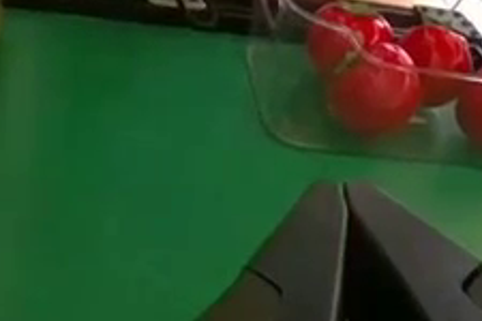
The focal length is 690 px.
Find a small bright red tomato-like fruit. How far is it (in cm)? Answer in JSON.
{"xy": [375, 88], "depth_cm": 49.7}
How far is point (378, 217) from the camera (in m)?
0.088
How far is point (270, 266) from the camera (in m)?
0.074
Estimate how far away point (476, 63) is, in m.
0.695
